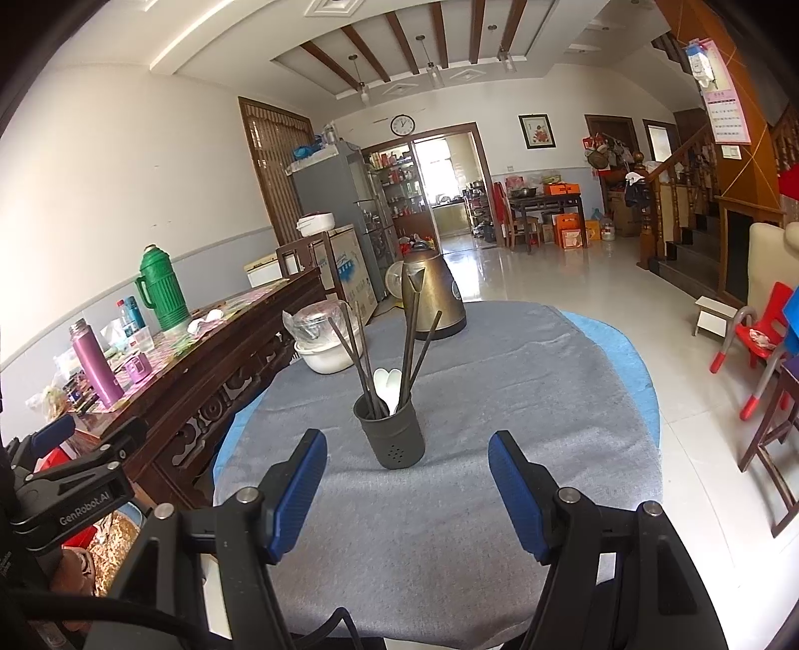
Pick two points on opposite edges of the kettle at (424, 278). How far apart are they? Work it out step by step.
True size ≈ 24.5 cm
Opposite edges: (415, 243), (442, 338)
Apparent size = √((442 - 415)² + (338 - 243)²) = 99 px
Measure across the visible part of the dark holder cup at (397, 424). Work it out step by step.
True size ≈ 7.3 cm
Opposite edges: (368, 439), (416, 415)
Apparent size = √((416 - 368)² + (439 - 415)²) = 54 px
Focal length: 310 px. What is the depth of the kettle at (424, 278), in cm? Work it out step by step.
Distance = focal length × true size / apparent size = 310 × 24.5 / 99 = 76.7 cm
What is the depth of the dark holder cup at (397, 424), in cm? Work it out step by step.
Distance = focal length × true size / apparent size = 310 × 7.3 / 54 = 41.9 cm
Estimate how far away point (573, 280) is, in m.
2.510
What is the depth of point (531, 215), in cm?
388.6
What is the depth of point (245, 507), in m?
0.069
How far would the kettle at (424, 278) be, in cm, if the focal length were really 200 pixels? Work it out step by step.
Distance = focal length × true size / apparent size = 200 × 24.5 / 99 = 49.5 cm
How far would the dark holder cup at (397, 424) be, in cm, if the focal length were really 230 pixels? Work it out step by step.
Distance = focal length × true size / apparent size = 230 × 7.3 / 54 = 31.1 cm
